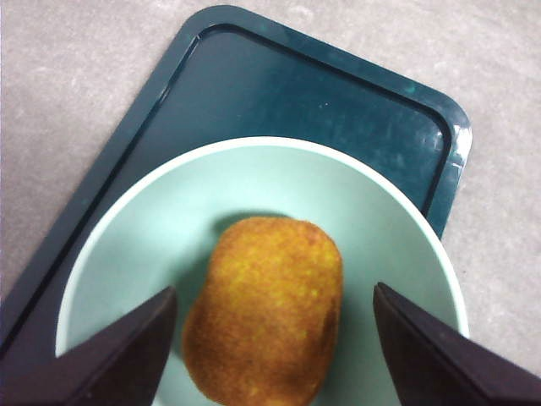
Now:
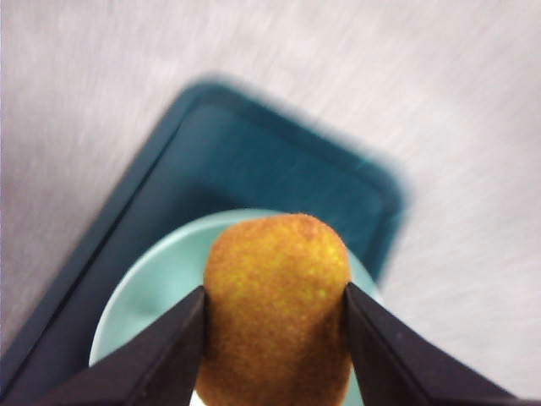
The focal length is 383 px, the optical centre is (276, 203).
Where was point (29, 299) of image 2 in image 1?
[15, 265]
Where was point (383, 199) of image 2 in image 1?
[444, 128]
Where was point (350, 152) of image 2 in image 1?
[397, 75]
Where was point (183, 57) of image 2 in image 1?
out of view
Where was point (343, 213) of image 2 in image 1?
[393, 149]
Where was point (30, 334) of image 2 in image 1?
[16, 305]
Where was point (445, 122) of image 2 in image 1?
[514, 36]
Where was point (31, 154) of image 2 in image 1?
[18, 100]
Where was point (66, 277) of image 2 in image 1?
[57, 237]
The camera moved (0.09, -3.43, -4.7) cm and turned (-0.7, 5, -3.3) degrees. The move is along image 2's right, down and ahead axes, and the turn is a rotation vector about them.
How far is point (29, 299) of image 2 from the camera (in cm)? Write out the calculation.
Match in image 1: (15, 265)
Lens distortion: small
Corrected for the turn = (15, 265) rotated by (0.7, -5, 3.3) degrees = (-40, 247)
Parallax in x = -40 - 29 = -69 px
Pixels from centre = -40 - 276 = -316 px
Depth = (focal length · move right - pixels from centre · move ahead) / parallax = (383 · 0.09 - (-316) · (-4.7)) / (-69) = (34.47 - 1485.2) / (-69) = -1450.73 / (-69) = 21.0 cm
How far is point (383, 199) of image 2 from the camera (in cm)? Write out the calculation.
Match in image 1: (444, 128)
Lens distortion: small
Corrected for the turn = (444, 128) rotated by (0.7, -5, 3.3) degrees = (410, 134)
Parallax in y = 134 - 199 = -65 px
Pixels from centre = 134 - 203 = -69 px
Depth = (focal length · move down - pixels from centre · move ahead) / parallax = (383 · (-3.43) - (-69) · (-4.7)) / (-65) = (-1313.69 - 324.3) / (-65) = -1637.99 / (-65) = 25.2 cm
